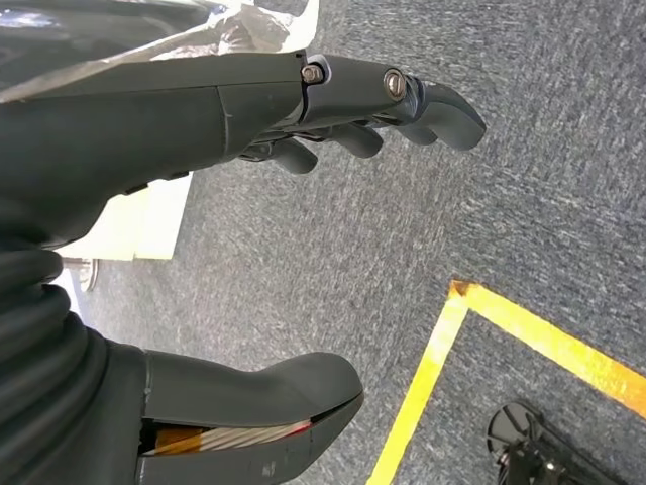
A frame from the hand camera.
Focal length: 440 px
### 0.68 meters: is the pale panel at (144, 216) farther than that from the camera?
yes

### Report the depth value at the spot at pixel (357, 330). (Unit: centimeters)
approx. 76.7 centimeters

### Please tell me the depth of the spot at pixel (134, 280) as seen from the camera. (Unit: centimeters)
approx. 159.7 centimeters

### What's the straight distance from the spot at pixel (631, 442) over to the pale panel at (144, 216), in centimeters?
approx. 135.3 centimeters

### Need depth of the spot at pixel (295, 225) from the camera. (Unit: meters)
approx. 0.930 meters

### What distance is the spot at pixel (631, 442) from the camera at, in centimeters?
approx. 45.7 centimeters

